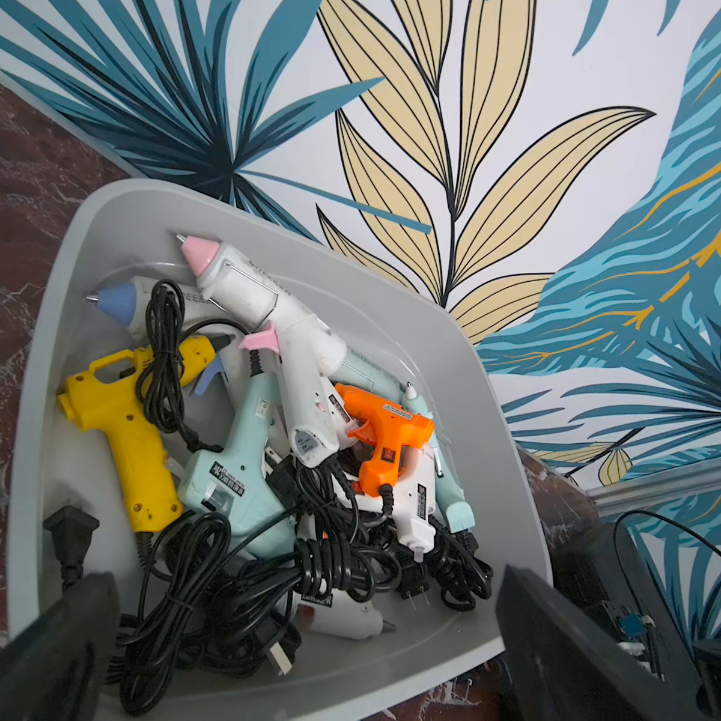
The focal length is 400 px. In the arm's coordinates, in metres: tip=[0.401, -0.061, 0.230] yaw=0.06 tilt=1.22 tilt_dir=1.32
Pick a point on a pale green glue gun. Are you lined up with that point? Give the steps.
Pale green glue gun: at (243, 449)
Spot straight below the gripper: (70, 638)
Offset right in the picture ≈ 0.066 m
Offset up in the picture ≈ 0.106 m
Picture right, in the arm's axes = (cos(yaw), sin(yaw)) = (cos(0.06), sin(0.06)) = (0.998, 0.060)
Picture up, in the arm's axes = (-sin(yaw), cos(yaw)) = (-0.060, 0.998)
Move = offset right · picture right + offset up · picture up = 0.066 · (0.998, 0.060) + 0.106 · (-0.060, 0.998) = (0.060, 0.110) m
New position = tip + move = (0.401, -0.061) + (0.060, 0.110) = (0.461, 0.049) m
Distance to move = √(0.060² + 0.110²) = 0.125 m
Lined up (within 0.02 m)? 0.125 ≥ 0.02, so no
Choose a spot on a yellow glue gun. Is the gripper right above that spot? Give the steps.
Yellow glue gun: at (118, 424)
Spot straight below the gripper: (70, 638)
Offset right in the picture ≈ -0.014 m, ignoring height (the point only appears right of the landing spot because of the viewpoint)
Offset up in the picture ≈ 0.108 m
Picture right, in the arm's axes = (cos(yaw), sin(yaw)) = (cos(0.06), sin(0.06)) = (0.998, 0.060)
Picture up, in the arm's axes = (-sin(yaw), cos(yaw)) = (-0.060, 0.998)
Move = offset right · picture right + offset up · picture up = -0.014 · (0.998, 0.060) + 0.108 · (-0.060, 0.998) = (-0.020, 0.107) m
New position = tip + move = (0.401, -0.061) + (-0.020, 0.107) = (0.381, 0.046) m
Distance to move = √((-0.020)² + 0.107²) = 0.109 m
Lined up (within 0.02 m)? 0.109 ≥ 0.02, so no
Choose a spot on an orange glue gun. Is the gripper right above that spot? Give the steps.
Orange glue gun: at (384, 437)
Spot straight below the gripper: (70, 638)
Offset right in the picture ≈ 0.186 m
Offset up in the picture ≈ 0.139 m
Picture right, in the arm's axes = (cos(yaw), sin(yaw)) = (cos(0.06), sin(0.06)) = (0.998, 0.060)
Picture up, in the arm's axes = (-sin(yaw), cos(yaw)) = (-0.060, 0.998)
Move = offset right · picture right + offset up · picture up = 0.186 · (0.998, 0.060) + 0.139 · (-0.060, 0.998) = (0.177, 0.150) m
New position = tip + move = (0.401, -0.061) + (0.177, 0.150) = (0.578, 0.089) m
Distance to move = √(0.177² + 0.150²) = 0.232 m
Lined up (within 0.02 m)? 0.232 ≥ 0.02, so no
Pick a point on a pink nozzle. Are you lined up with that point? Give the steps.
Pink nozzle: at (200, 254)
Spot straight below the gripper: (70, 638)
Offset right in the picture ≈ -0.001 m
Offset up in the picture ≈ 0.226 m
Picture right, in the arm's axes = (cos(yaw), sin(yaw)) = (cos(0.06), sin(0.06)) = (0.998, 0.060)
Picture up, in the arm's axes = (-sin(yaw), cos(yaw)) = (-0.060, 0.998)
Move = offset right · picture right + offset up · picture up = -0.001 · (0.998, 0.060) + 0.226 · (-0.060, 0.998) = (-0.015, 0.225) m
New position = tip + move = (0.401, -0.061) + (-0.015, 0.225) = (0.386, 0.164) m
Distance to move = √((-0.015)² + 0.225²) = 0.225 m
Lined up (within 0.02 m)? 0.225 ≥ 0.02, so no
